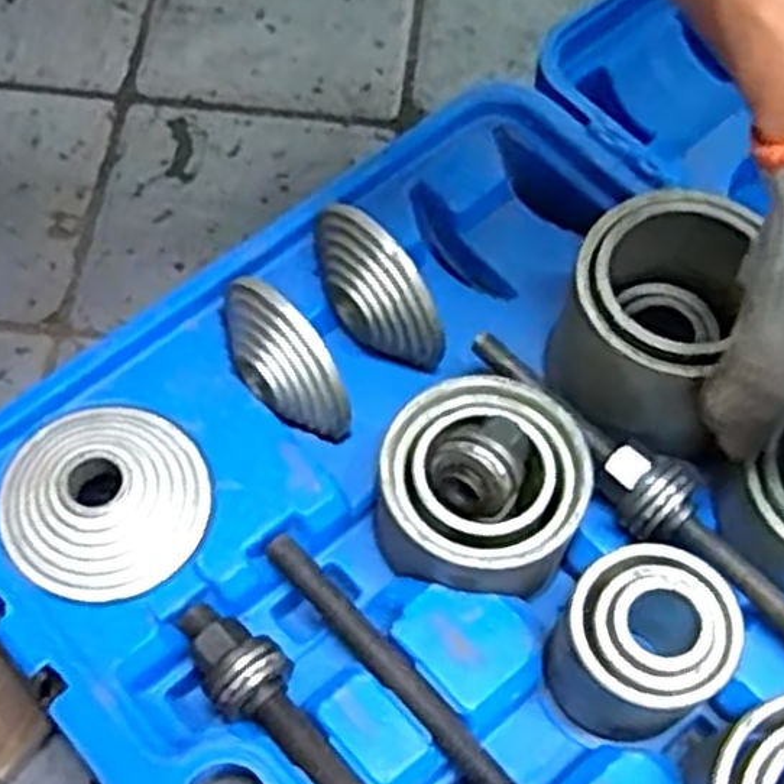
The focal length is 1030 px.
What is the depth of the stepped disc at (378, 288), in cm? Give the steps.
Opposite edges: (341, 204), (414, 369)
Physical size: about 7.9 cm
Apparent size = sqrt((414 - 341)^2 + (369 - 204)^2) = 180 px
Distance from the camera = focal length * physical size / apparent size = 1030 * 7.9 / 180 = 45.2 cm
